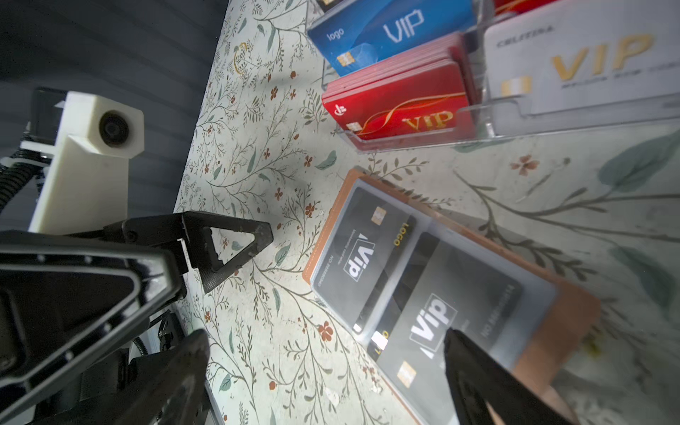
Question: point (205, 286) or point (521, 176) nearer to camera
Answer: Between point (205, 286) and point (521, 176), the lens is nearest to point (521, 176).

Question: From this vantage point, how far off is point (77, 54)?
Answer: The range from the camera to point (77, 54) is 41.9 centimeters.

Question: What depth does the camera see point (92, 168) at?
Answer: Point (92, 168) has a depth from the camera of 14.9 centimeters.

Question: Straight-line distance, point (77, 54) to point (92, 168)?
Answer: The distance of point (77, 54) from point (92, 168) is about 45.9 centimeters.

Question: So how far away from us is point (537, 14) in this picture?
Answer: The camera depth at point (537, 14) is 9.4 centimeters.

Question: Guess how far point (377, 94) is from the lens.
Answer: From the lens, point (377, 94) is about 14.2 centimeters away.

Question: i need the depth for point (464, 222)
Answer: In camera coordinates, point (464, 222) has a depth of 14.5 centimeters.

